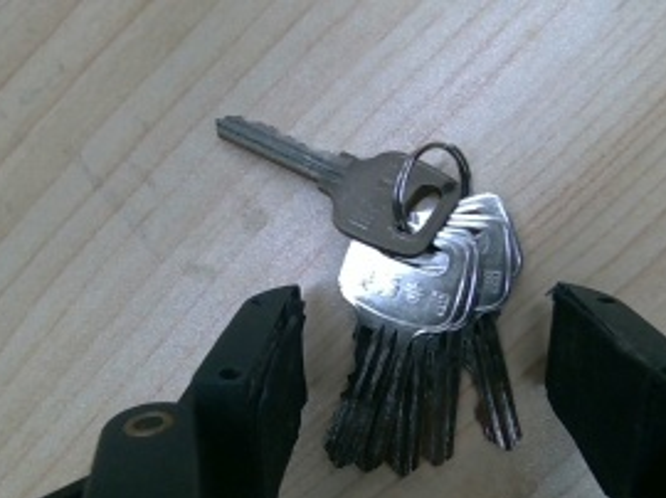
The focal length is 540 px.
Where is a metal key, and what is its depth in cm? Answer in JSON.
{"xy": [356, 178], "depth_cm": 10.9}
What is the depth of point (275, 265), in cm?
11.2
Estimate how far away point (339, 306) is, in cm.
11.2
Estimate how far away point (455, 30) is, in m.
0.11
